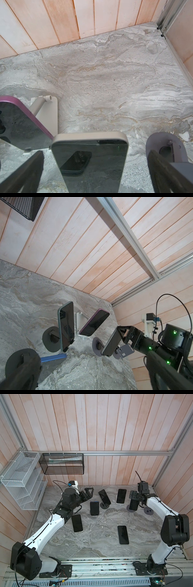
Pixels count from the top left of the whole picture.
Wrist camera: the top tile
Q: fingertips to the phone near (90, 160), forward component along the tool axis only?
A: I'd say 0.006 m.
